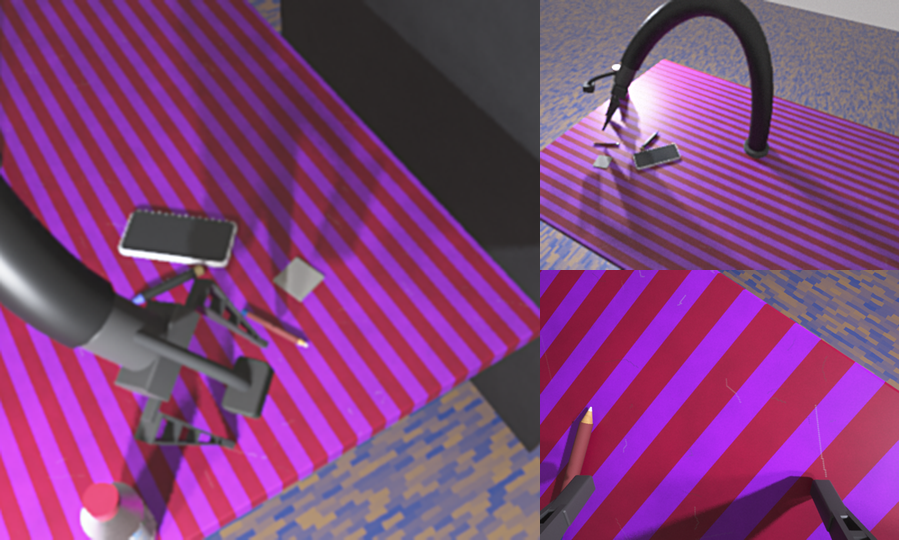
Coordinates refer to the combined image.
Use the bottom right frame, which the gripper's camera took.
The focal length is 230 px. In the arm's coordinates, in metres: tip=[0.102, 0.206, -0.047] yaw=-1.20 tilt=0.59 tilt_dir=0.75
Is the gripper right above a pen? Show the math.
Pen: pixel (579, 449)
Where the gripper would land: (711, 477)
Offset right in the picture ≈ -0.088 m
Offset up in the picture ≈ 0.014 m
Picture right, in the arm's axes = (cos(yaw), sin(yaw)) = (cos(-1.20), sin(-1.20)) = (0.362, -0.932)
Picture up, in the arm's axes = (-sin(yaw), cos(yaw)) = (0.932, 0.362)
Move = offset right × picture right + offset up × picture up = -0.088 × (0.362, -0.932) + 0.014 × (0.932, 0.362) = (-0.019, 0.087) m
New position = tip + move = (0.102, 0.206) + (-0.019, 0.087) = (0.083, 0.293) m
Length of the move = √((-0.019)² + 0.087²) = 0.089 m
Lined up (within 0.02 m)? 0.089 ≥ 0.02, so no
